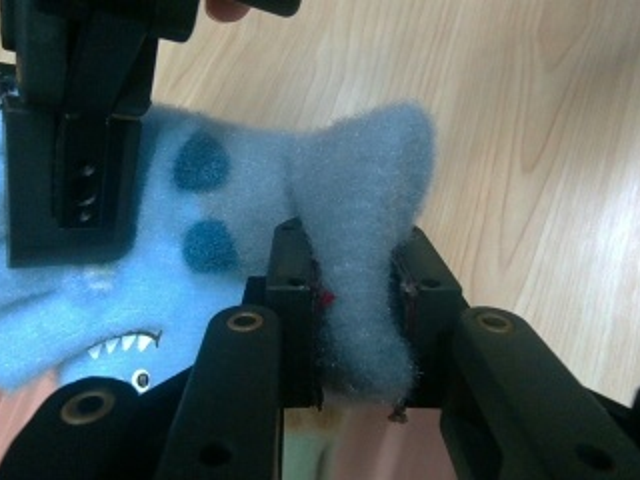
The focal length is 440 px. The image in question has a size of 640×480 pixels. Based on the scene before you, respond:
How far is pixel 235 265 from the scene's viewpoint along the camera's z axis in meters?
0.10

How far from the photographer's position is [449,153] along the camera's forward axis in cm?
22.9

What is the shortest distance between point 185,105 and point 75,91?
22.1 centimetres

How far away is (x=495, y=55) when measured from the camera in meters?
0.24

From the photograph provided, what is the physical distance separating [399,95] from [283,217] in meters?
0.17

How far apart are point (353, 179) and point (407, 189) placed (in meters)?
0.01

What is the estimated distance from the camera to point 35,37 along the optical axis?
70 mm

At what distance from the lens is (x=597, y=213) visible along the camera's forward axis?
0.665 feet

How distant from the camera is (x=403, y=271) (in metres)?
0.08

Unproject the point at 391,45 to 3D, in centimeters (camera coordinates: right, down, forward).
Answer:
(4.2, -11.5, 25.6)

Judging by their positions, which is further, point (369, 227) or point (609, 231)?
point (609, 231)

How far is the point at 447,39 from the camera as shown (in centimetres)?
24.8

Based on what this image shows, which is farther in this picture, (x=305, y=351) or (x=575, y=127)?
(x=575, y=127)

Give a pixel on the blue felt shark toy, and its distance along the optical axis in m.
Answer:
(211, 249), 0.099 m

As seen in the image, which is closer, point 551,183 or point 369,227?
point 369,227

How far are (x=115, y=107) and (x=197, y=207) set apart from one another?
0.03 meters

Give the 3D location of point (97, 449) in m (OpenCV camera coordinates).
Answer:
(-0.025, 0.024, 0.048)

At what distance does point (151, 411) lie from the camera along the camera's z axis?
0.196 feet
